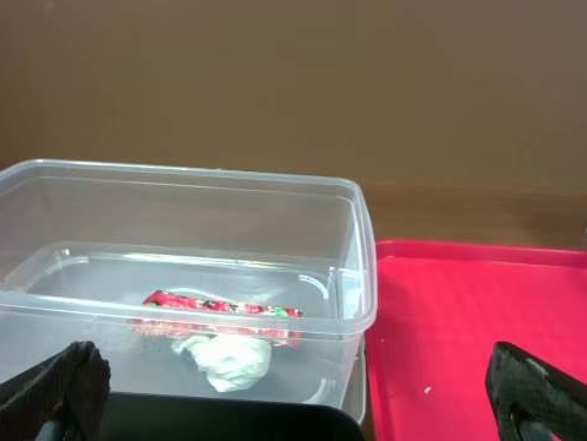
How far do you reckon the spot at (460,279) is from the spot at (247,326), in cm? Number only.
27.3
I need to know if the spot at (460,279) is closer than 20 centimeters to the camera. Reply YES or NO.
NO
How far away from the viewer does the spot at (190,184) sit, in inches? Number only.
14.5
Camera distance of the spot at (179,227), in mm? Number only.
400
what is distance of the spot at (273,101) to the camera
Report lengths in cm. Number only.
57.3
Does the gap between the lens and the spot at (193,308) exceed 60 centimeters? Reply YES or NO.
NO
